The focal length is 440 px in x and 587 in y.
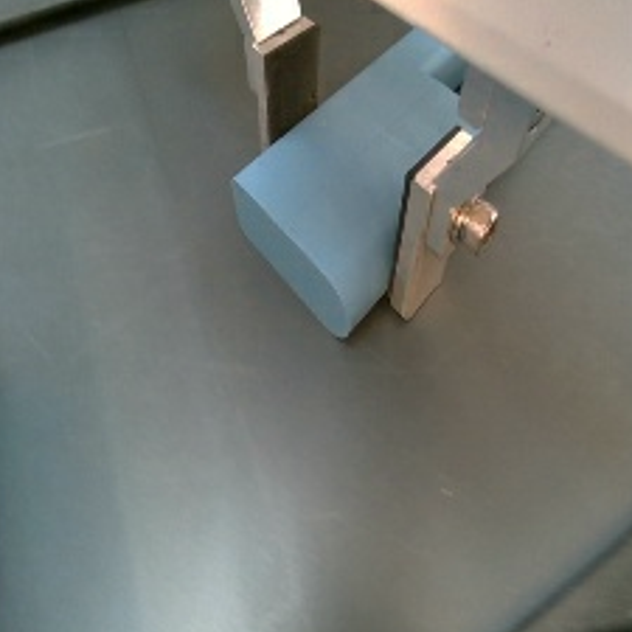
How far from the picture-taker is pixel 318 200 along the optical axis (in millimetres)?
137

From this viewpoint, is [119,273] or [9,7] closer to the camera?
[119,273]

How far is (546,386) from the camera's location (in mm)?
125

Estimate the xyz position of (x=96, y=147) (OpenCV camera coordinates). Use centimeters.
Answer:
(-8.8, -5.1, 17.5)

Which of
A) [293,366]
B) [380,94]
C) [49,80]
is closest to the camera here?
[293,366]

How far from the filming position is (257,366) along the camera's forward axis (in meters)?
0.131

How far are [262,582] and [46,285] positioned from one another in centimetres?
10.3

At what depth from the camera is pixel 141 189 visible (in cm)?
16.4

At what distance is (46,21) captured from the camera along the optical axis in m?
0.214

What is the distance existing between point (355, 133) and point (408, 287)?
48mm

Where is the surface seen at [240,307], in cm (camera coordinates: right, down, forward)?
(-2.4, -0.2, 14.0)

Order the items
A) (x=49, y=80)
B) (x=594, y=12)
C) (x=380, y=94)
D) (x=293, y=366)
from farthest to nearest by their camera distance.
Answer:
1. (x=49, y=80)
2. (x=380, y=94)
3. (x=293, y=366)
4. (x=594, y=12)

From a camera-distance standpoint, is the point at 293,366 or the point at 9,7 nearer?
the point at 293,366

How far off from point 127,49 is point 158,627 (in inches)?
7.40

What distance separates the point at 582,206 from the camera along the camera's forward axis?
15.5cm

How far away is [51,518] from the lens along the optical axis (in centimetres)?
11.3

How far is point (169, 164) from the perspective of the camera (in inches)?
6.67

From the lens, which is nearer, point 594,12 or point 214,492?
point 594,12

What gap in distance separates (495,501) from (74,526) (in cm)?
10.8

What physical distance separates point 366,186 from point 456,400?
56 millimetres

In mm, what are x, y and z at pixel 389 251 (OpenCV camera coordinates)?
(22, -15, 135)

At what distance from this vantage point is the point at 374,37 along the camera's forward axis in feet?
0.666

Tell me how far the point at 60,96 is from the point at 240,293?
0.119 m
